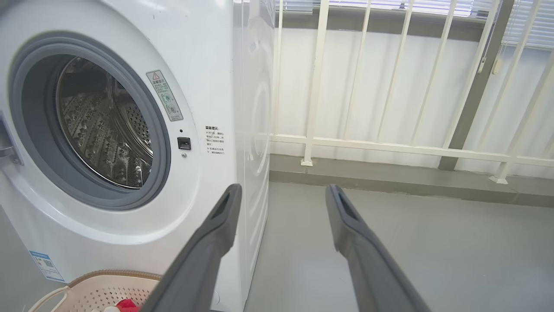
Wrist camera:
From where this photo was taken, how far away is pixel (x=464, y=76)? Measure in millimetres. Approximately 1035 mm
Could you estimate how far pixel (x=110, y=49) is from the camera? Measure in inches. Approximately 12.4 in
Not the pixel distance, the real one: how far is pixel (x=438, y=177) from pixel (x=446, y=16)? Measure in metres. Approximately 0.795 m
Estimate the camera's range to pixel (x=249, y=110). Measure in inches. Approximately 15.5 in
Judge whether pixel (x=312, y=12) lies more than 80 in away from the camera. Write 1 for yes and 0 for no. 0
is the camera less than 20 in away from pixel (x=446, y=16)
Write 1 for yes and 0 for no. 0
